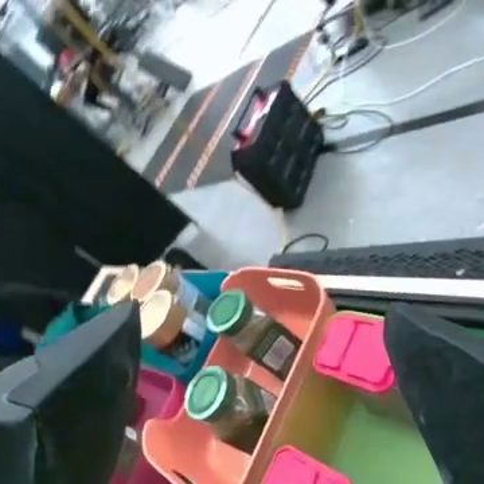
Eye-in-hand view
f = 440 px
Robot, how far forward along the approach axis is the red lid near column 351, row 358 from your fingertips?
about 16.2 centimetres
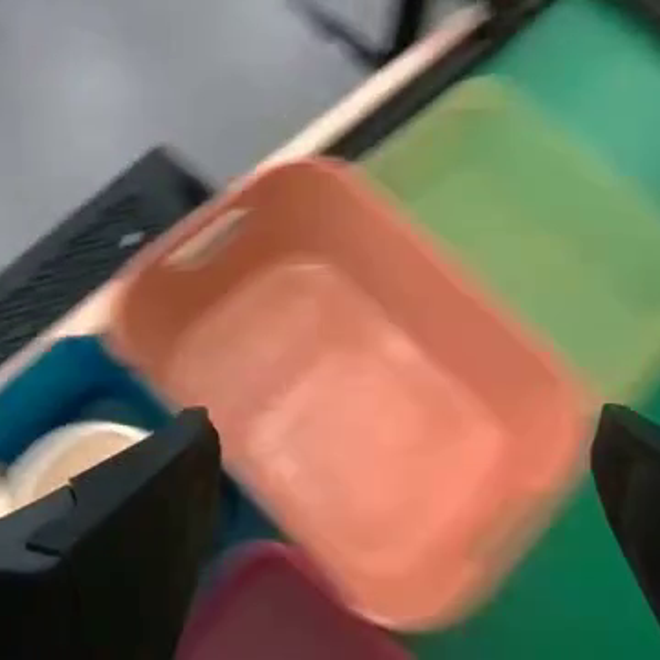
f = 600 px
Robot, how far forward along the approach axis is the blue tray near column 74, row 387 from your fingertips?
about 16.9 centimetres
